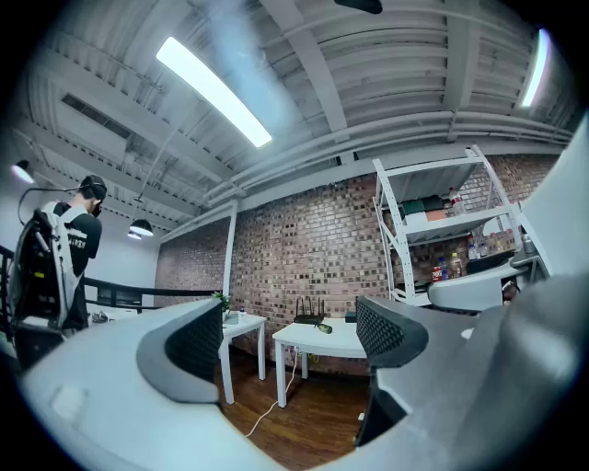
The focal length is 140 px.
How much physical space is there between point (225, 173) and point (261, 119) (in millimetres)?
1052

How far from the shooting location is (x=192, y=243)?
9.943 feet

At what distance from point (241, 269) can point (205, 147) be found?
6.301ft

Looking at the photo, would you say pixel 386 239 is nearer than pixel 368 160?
Yes

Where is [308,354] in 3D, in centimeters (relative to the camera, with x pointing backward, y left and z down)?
(-123.9, -16.1, 133.8)

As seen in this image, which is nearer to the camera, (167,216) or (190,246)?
(190,246)

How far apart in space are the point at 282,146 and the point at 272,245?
1416mm

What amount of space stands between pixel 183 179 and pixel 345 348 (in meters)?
3.267

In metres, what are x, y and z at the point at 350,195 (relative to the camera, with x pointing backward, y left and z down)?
(-1.573, -0.672, -0.453)

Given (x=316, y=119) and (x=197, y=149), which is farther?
(x=197, y=149)

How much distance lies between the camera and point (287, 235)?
71.56 inches

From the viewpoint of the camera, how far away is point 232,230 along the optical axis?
7.014 feet

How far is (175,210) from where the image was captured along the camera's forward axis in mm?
2675

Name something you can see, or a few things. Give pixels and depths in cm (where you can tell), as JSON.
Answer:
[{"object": "bottle", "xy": [325, 328], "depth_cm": 91.4}, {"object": "person", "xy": [74, 247]}]

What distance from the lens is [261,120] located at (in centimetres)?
140.3

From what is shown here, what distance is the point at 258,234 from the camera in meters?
2.057

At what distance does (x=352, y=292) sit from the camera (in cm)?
127.4

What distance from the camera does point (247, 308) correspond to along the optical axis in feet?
5.832
